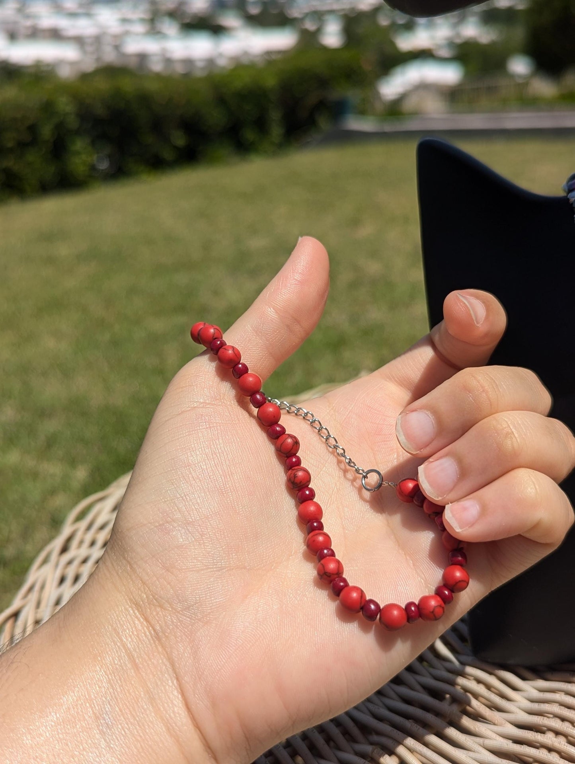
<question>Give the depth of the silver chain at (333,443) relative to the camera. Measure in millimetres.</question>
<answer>approximately 293 mm</answer>
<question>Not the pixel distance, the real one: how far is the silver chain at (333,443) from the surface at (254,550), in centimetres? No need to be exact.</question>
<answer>approximately 4 cm</answer>
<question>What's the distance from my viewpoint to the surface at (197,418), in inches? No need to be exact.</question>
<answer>approximately 11 in</answer>
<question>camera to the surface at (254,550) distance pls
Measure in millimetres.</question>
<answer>approximately 268 mm</answer>
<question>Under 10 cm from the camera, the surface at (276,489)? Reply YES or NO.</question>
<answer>NO</answer>
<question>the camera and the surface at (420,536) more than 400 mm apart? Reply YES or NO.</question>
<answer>NO</answer>
